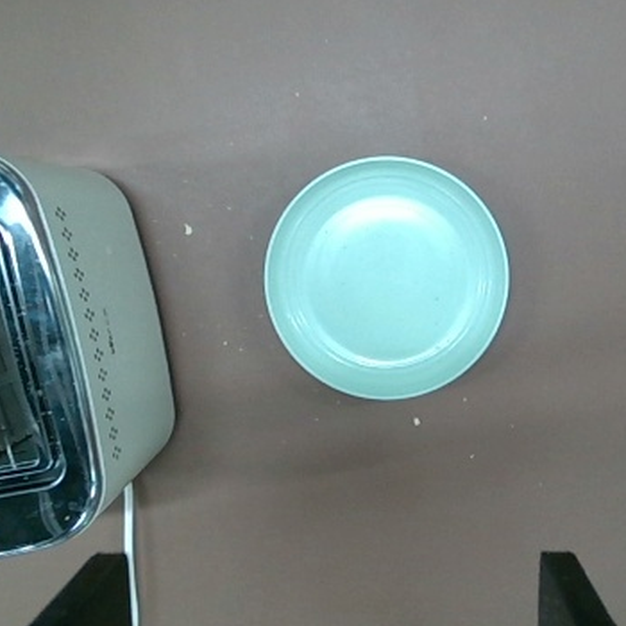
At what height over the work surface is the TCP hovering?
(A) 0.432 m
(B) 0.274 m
A
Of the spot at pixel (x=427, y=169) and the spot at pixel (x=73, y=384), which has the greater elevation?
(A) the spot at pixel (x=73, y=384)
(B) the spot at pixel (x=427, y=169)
A
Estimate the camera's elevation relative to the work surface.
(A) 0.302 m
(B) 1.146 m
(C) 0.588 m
C
